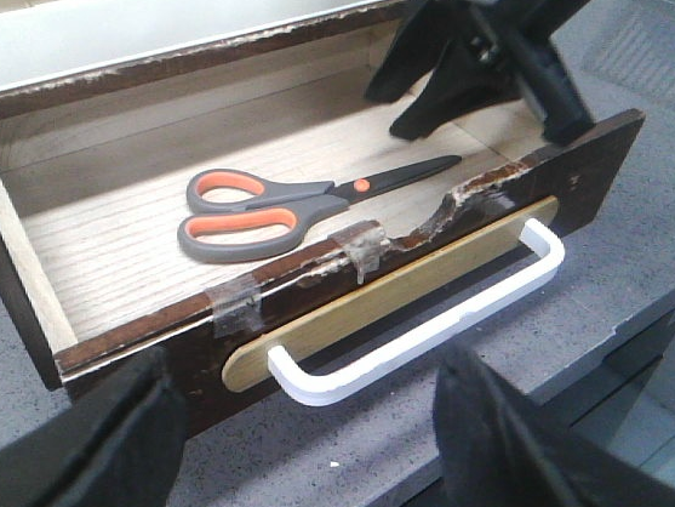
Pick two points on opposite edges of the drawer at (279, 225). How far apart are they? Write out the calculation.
True size ≈ 36.6 cm
Endpoints: (3, 295), (634, 137)
Size in pixels = √((634 − 3)² + (295 − 137)²) = 650 px
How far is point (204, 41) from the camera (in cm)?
32.8
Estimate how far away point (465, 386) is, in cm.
10.2
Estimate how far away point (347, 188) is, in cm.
36.9
